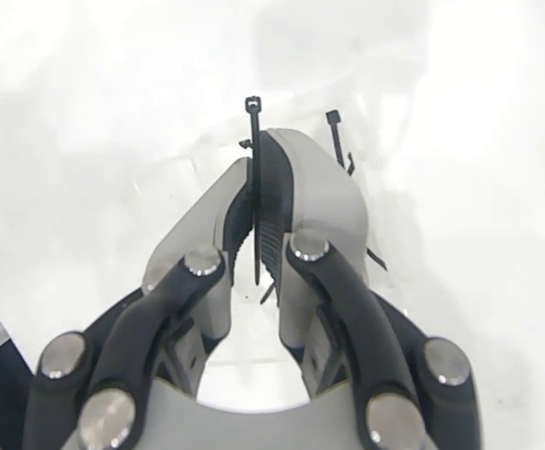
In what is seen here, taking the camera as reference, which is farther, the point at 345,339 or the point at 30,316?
the point at 30,316

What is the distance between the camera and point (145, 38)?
0.169 metres

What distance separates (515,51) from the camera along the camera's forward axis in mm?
130

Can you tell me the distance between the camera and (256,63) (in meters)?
0.158

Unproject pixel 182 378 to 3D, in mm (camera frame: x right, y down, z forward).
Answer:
(-19, 30, 85)

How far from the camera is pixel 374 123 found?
0.505 ft

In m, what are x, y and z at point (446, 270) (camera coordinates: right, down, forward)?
(0.073, 0.017, 0.169)

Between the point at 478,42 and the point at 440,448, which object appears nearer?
the point at 440,448

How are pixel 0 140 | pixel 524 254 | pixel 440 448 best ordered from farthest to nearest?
pixel 0 140
pixel 524 254
pixel 440 448

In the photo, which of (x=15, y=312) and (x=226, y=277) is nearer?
(x=226, y=277)

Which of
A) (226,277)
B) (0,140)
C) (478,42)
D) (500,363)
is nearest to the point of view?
(226,277)

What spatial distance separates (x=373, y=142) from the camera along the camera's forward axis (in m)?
0.157

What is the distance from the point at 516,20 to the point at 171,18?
0.141 m

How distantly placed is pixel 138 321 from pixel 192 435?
23 millimetres

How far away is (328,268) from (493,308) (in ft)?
0.383

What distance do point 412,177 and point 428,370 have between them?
100 millimetres

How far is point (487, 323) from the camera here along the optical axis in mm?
173

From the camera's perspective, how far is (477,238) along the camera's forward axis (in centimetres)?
16.0

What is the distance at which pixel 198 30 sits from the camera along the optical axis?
0.160 meters

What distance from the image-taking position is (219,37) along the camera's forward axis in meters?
0.159

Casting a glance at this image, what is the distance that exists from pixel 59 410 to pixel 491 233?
0.508ft

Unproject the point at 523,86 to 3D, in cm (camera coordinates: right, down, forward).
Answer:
(9.1, -5.1, 13.4)

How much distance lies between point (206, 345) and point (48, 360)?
3.4cm
